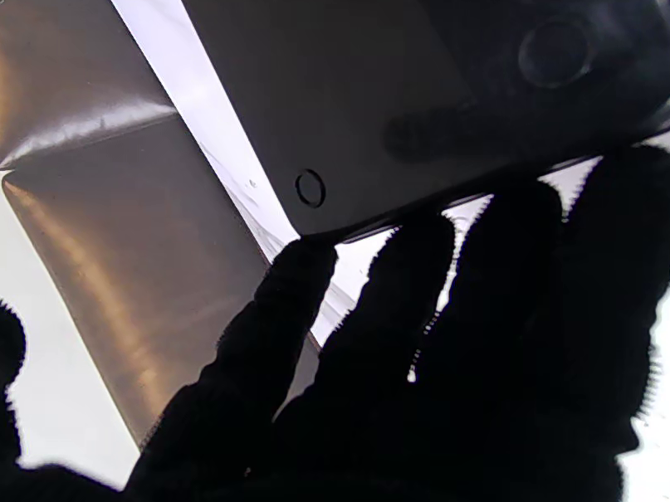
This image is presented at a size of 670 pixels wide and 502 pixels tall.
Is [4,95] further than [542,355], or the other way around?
[4,95]

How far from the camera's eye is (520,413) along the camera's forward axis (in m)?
0.066

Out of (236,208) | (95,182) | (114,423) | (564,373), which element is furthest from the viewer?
(236,208)

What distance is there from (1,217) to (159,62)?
0.690 feet

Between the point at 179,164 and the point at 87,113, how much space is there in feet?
0.326

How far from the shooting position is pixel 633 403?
6.7 cm

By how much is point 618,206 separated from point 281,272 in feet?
0.225

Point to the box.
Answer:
(404, 75)

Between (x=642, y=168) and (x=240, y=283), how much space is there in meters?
0.383

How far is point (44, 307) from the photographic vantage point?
33.4 cm

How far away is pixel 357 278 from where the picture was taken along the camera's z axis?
31.8cm

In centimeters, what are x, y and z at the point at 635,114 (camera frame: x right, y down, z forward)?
(4.2, -1.9, 7.1)

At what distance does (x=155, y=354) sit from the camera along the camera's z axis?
367mm

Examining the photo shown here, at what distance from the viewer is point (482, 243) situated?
0.085m

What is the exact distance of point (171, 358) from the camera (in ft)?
1.225

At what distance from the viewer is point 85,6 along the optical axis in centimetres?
44.6

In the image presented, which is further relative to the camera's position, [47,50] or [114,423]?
[47,50]

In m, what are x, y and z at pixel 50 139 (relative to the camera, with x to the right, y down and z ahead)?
(-0.260, -0.102, 0.379)
